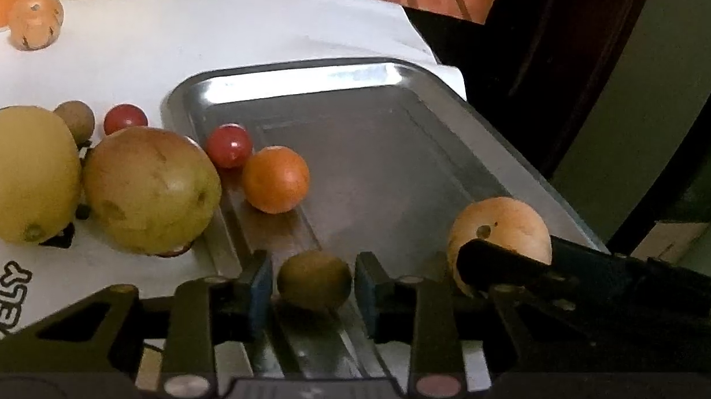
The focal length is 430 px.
Which appears later when sweeping across the photo from right to left, the small orange seen at (274, 176) or the tan fruit seen at (152, 189)? Answer in JSON.
Answer:
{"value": "the tan fruit"}
Moving sideways at a steady speed, the tan fruit seen at (152, 189) would exit the picture slowest by heading which way, left or right? Answer in JSON.
Answer:
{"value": "right"}
